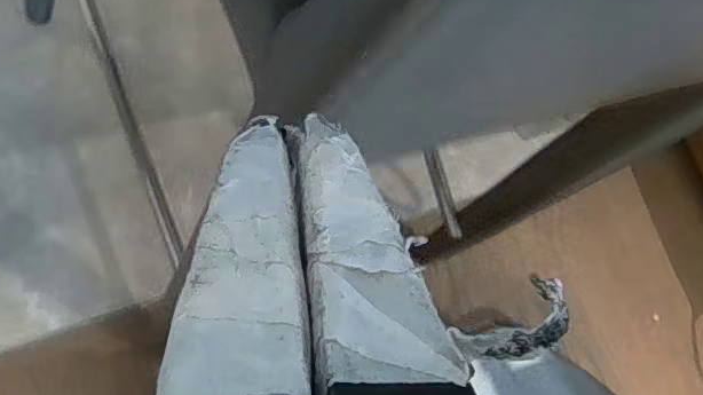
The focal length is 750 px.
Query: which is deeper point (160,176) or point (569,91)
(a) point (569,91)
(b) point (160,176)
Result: b
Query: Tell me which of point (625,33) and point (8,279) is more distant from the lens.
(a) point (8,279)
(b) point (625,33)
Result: a
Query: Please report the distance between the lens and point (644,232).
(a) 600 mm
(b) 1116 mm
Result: b
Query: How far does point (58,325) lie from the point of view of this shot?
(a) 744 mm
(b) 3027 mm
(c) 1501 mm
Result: a
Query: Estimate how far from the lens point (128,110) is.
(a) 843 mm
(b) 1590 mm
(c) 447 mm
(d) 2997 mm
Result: a
